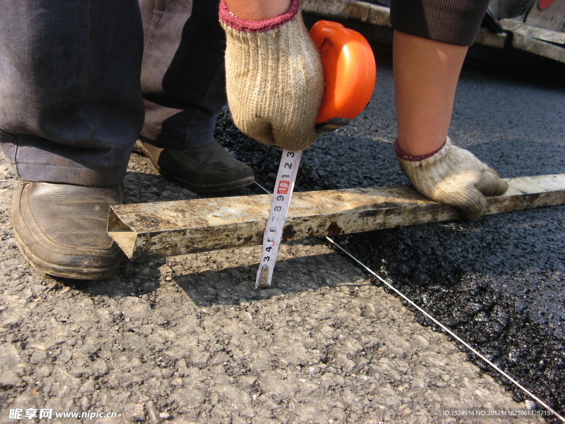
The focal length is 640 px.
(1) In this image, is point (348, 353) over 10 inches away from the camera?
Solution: yes
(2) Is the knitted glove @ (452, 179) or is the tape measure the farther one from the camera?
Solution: knitted glove
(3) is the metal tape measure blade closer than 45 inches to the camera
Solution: yes
